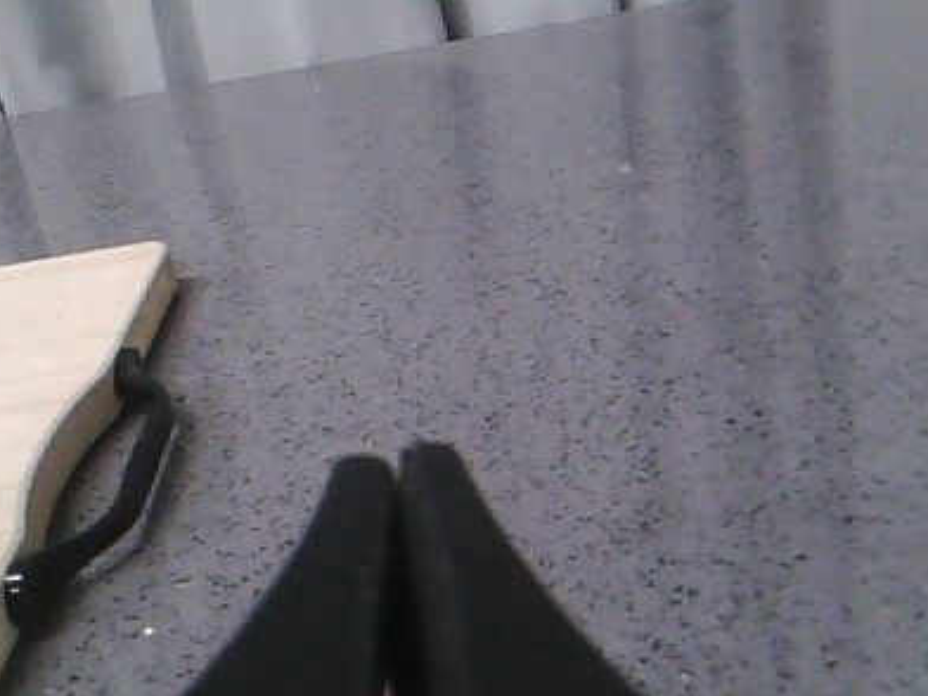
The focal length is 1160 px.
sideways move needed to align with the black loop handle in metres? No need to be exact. Left 0.08 metres.
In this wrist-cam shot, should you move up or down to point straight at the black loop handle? Down.
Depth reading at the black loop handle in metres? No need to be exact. Roughly 0.26 metres.
